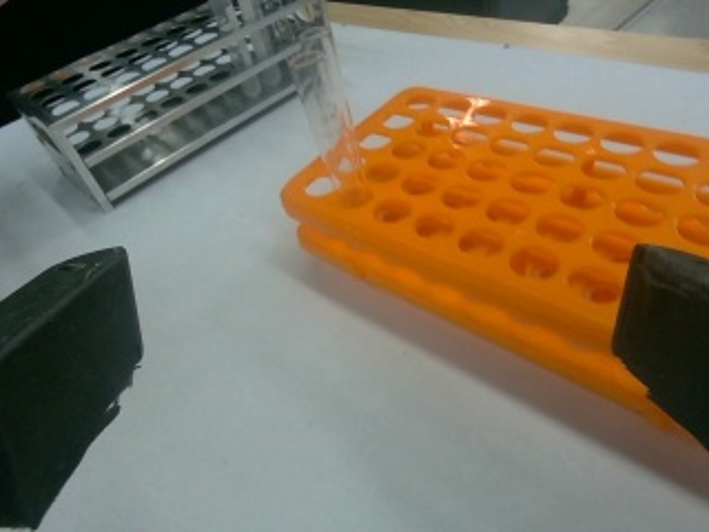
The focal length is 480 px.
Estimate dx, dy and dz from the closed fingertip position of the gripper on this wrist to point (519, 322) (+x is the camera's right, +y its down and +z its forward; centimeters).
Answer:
(6.1, 1.6, 8.3)

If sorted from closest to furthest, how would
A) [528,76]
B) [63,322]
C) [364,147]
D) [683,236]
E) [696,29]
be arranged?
[63,322], [683,236], [364,147], [528,76], [696,29]

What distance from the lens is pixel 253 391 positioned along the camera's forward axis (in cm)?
22.3

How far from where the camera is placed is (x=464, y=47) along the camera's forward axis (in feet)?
1.449

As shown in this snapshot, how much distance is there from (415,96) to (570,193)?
124mm

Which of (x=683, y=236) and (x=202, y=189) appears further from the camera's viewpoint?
(x=202, y=189)

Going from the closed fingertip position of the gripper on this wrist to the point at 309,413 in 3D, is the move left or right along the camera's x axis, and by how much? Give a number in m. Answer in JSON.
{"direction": "left", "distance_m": 0.025}

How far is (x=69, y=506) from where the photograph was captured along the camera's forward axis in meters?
0.197

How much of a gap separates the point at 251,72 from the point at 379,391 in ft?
0.954

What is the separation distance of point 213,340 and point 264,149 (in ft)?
0.595

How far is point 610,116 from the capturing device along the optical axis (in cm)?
32.7

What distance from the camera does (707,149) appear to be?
21.2 centimetres

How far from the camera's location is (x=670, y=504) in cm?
16.3

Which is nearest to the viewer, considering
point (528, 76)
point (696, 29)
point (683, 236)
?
point (683, 236)

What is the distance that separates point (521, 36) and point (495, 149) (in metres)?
0.312

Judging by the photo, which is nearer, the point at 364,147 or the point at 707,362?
the point at 707,362

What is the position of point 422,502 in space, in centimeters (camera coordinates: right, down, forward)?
(2.5, 8.7, 17.7)

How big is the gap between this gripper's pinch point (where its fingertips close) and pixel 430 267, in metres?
0.091

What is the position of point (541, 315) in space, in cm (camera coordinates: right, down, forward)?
(6.7, 1.8, 17.5)

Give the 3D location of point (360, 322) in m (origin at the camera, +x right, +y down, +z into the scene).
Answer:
(0.003, 0.028, 0.241)

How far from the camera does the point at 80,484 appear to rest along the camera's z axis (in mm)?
204

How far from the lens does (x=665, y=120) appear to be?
1.023 feet

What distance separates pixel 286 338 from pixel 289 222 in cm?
9.1

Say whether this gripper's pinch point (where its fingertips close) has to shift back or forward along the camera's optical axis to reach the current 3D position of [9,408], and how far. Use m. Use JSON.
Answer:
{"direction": "back", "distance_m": 0.056}

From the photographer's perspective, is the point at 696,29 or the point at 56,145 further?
the point at 696,29

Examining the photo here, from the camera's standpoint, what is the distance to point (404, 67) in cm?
43.5

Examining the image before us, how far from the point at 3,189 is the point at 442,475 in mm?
429
